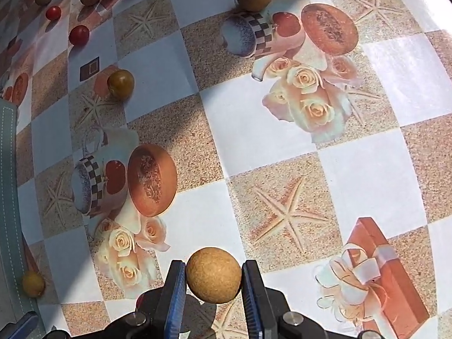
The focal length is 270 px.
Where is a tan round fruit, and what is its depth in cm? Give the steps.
Location: (213, 272)
Endpoints: (185, 271), (241, 279)
Size in the image = √((241 − 185)² + (279 − 271)²) = 57 px
Real size ≈ 2.4 cm
Distance = focal length × real size / size in the image = 270 × 2.4 / 57 = 11.4 cm
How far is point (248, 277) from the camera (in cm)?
10.5
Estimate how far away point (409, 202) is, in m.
0.14
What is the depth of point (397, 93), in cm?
13.7
